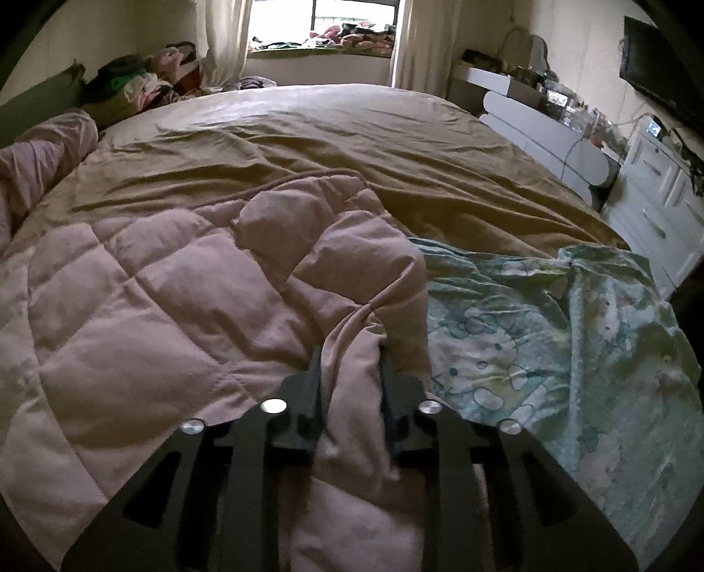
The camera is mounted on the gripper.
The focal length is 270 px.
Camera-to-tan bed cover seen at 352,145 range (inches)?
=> 15.4 inches
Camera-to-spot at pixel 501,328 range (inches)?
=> 7.6 inches
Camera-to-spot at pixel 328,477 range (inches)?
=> 3.1 inches
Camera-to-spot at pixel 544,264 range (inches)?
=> 8.7 inches
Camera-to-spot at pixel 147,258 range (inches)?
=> 5.2 inches
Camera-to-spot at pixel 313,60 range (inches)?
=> 63.3 inches
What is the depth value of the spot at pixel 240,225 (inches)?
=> 6.0 inches
